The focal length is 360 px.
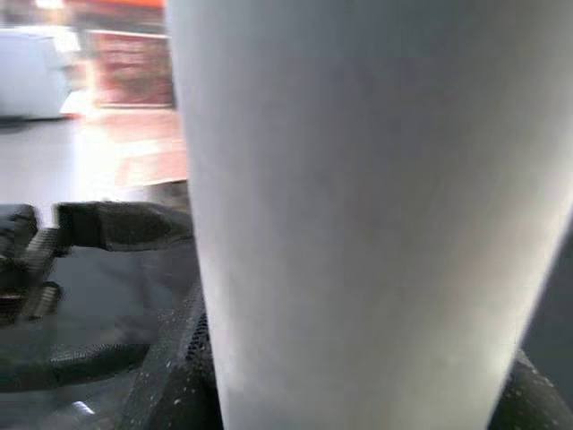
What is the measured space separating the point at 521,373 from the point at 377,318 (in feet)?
0.12

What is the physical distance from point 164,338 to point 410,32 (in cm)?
6.5

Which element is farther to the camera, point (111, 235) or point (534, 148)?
point (111, 235)

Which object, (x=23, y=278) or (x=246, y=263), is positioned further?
(x=23, y=278)

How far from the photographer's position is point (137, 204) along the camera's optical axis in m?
0.19

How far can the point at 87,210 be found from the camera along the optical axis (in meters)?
0.18

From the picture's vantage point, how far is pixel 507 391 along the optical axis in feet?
0.21

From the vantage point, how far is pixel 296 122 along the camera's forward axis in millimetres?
40

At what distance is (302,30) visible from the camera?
3.6cm

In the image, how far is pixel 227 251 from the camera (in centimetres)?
5.2

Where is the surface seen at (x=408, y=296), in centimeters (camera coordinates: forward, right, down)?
(4.6, 1.6, 1.1)

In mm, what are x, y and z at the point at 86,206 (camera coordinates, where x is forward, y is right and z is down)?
(181, -100, -3)

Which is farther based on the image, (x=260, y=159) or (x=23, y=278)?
(x=23, y=278)

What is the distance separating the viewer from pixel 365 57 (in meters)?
0.04

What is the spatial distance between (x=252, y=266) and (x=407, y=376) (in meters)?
0.03

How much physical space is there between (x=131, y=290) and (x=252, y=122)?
319 mm

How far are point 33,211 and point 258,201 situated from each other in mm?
174

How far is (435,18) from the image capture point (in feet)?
0.12

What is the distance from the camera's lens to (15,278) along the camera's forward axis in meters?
0.16

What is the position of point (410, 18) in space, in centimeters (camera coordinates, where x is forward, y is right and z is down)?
(3.5, 1.2, -1.9)

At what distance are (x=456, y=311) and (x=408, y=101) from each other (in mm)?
29
